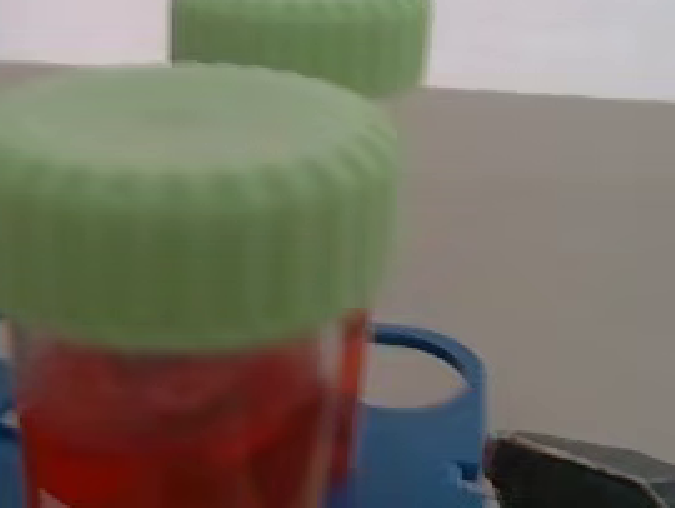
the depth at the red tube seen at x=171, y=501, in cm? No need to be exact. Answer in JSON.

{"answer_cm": 8}

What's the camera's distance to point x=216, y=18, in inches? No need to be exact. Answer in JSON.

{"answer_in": 5}

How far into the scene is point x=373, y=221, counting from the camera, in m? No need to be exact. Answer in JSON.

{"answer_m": 0.08}

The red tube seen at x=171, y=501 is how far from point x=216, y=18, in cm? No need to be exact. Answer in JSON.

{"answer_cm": 7}

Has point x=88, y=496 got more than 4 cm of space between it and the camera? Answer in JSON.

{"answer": true}

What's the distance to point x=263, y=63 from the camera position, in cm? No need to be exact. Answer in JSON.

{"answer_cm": 13}

